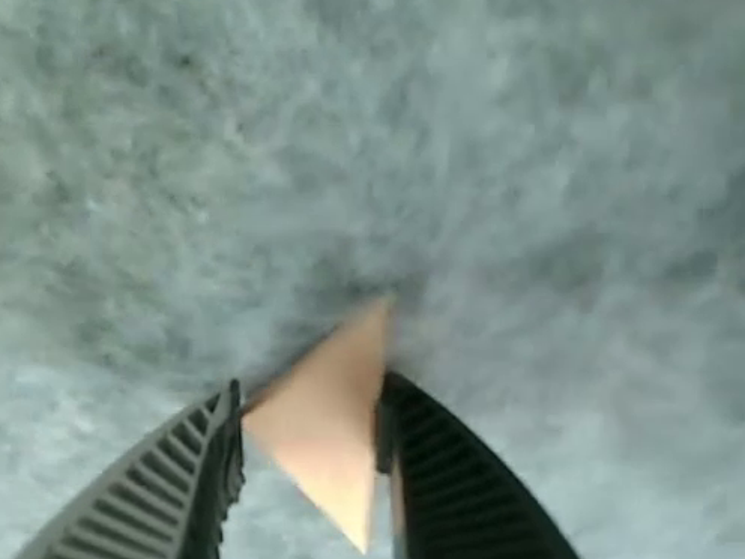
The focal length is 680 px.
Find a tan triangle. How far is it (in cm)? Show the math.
Position in the image: (328, 423)
Edges: (244, 412), (374, 424)
Size in pixels = √((374 − 244)² + (424 − 412)²) = 131 px
Physical size ≈ 2.3 cm
Depth = focal length × physical size ÷ size in pixels = 680 × 2.3 ÷ 131 = 11.9 cm
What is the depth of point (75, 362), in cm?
11.6
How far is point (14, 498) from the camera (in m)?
0.128
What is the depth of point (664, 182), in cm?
10.9
